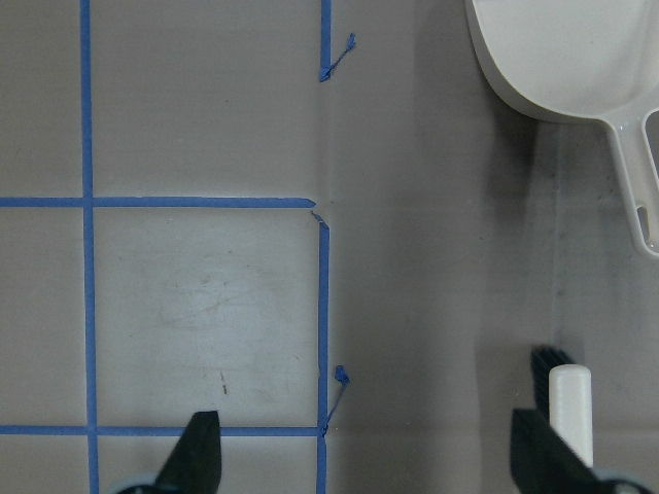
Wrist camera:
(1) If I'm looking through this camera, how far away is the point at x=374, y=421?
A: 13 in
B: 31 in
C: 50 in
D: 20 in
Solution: D
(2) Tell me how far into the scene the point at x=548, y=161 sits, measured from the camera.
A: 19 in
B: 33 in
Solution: A
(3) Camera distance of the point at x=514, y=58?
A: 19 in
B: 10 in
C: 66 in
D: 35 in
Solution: A
